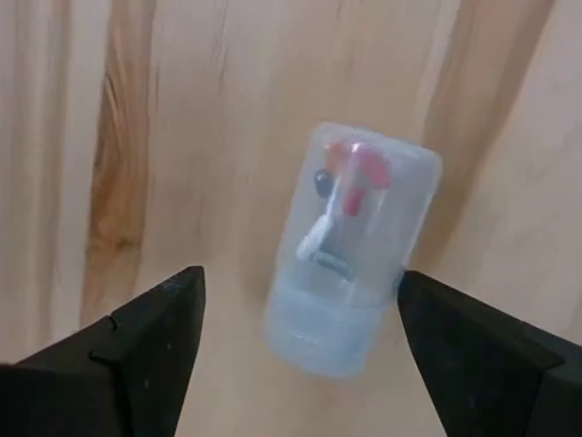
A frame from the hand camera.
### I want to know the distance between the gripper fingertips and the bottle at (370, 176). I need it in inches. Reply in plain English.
approx 1.4 in

